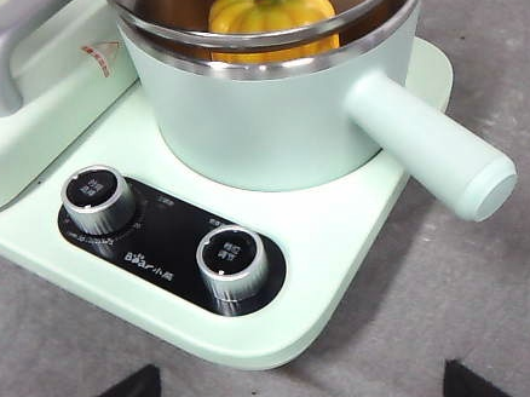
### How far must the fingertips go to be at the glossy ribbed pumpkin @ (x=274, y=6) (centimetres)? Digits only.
25.2

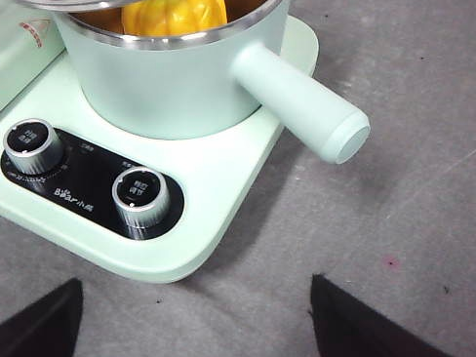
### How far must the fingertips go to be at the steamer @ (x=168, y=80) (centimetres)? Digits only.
16.4

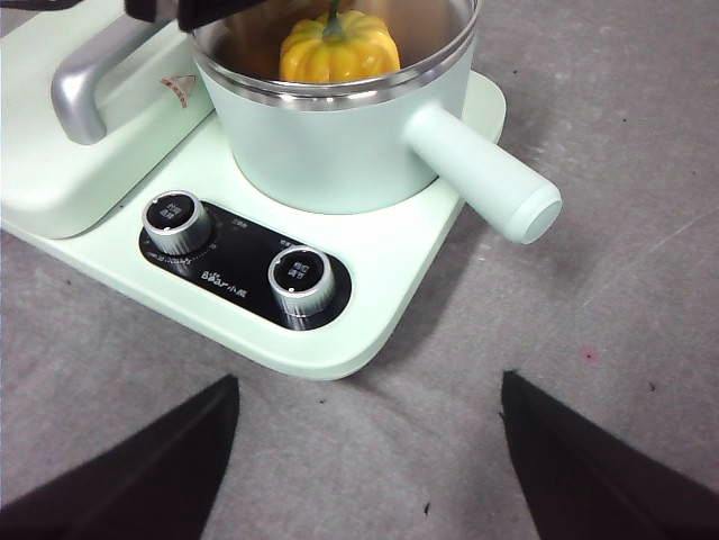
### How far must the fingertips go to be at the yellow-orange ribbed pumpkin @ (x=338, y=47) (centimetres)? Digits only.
24.8

